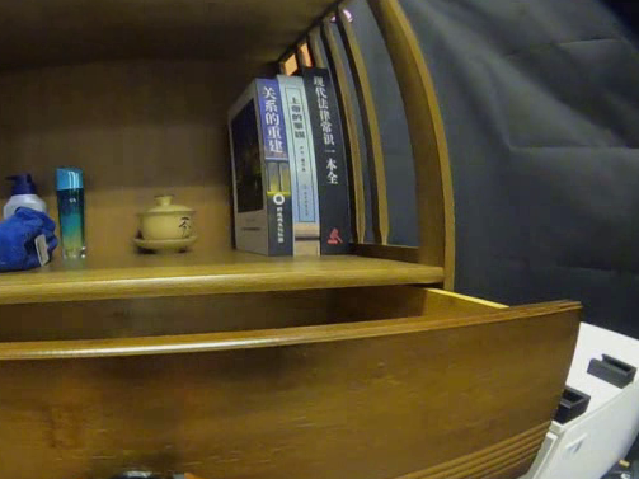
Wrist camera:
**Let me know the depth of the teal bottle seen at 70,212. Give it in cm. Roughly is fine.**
52 cm

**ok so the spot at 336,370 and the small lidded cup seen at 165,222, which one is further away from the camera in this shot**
The small lidded cup seen at 165,222

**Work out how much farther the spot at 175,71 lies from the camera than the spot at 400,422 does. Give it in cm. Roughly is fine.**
48 cm

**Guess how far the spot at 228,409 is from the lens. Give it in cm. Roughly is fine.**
13 cm

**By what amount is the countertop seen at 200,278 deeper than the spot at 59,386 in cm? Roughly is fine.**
19 cm

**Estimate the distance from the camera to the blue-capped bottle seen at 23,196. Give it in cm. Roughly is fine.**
49 cm

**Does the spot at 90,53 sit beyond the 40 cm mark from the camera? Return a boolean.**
True

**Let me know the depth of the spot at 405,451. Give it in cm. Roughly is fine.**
17 cm

